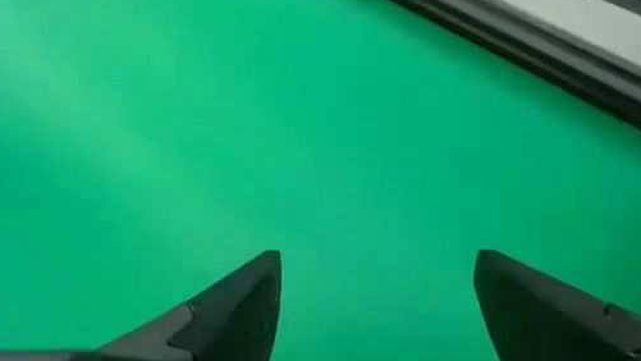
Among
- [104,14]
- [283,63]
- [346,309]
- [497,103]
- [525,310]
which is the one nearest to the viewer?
[525,310]

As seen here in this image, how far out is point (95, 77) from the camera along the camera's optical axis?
26.3cm

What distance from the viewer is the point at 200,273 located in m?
0.202

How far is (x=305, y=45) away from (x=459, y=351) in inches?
7.40

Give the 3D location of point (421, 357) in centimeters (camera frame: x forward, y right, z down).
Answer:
(17.3, 4.4, 7.6)

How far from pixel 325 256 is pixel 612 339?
14.6 centimetres

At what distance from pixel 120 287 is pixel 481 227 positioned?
0.583 feet

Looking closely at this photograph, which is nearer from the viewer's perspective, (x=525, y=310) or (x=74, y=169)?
(x=525, y=310)

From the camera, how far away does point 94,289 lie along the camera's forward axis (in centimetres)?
20.6

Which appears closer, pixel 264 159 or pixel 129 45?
pixel 264 159

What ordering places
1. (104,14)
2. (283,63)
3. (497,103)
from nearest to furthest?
(497,103) < (283,63) < (104,14)

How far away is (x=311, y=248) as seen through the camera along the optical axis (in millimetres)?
200

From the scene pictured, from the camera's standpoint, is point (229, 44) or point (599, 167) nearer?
point (599, 167)

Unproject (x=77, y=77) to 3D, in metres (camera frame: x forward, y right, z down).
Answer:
(0.265, -0.151, -0.064)

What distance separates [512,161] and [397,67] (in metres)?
0.084

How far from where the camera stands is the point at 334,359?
17.8 cm

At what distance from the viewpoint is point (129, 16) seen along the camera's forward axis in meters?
0.282

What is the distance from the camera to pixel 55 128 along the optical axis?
25.0 cm

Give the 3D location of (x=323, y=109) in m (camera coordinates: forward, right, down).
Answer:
(0.232, 0.002, -0.039)

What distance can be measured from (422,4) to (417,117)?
0.252ft

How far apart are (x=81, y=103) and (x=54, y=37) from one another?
0.062 m

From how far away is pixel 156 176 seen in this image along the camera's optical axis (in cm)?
22.8

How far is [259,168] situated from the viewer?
0.728 feet
